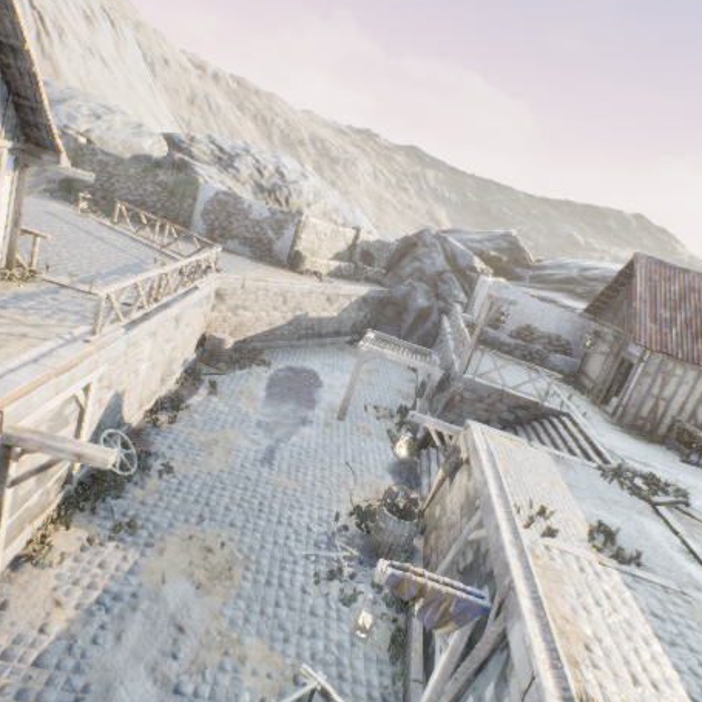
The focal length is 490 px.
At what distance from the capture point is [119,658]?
763cm

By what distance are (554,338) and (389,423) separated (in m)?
9.41

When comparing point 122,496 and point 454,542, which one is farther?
point 122,496

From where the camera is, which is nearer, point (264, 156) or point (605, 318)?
point (605, 318)

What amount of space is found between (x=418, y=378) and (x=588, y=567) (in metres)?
18.2

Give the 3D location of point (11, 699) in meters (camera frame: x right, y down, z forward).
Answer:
(-4.48, 4.61, 6.68)

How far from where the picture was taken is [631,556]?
8.41 metres

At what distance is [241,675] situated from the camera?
795 centimetres

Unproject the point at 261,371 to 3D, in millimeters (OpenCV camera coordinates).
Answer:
(-3734, 837, 20866)

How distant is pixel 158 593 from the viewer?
29.3 ft

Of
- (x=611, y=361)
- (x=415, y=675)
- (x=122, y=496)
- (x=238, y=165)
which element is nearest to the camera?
(x=415, y=675)

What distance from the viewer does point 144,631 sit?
8.16 meters

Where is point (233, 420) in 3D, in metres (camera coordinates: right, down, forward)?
(-3.75, 2.23, 16.01)

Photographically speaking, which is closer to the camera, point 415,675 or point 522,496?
point 415,675

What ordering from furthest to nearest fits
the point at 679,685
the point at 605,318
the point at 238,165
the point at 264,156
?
the point at 264,156, the point at 238,165, the point at 605,318, the point at 679,685

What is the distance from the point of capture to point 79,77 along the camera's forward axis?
5083 cm

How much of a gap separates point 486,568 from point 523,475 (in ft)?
9.44

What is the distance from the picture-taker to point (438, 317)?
30645 millimetres

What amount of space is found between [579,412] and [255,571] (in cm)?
1247

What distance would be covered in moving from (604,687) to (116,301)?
10458 millimetres

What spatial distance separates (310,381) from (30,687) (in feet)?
50.1

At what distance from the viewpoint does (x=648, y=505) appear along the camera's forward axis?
11222 mm

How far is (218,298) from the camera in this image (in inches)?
793
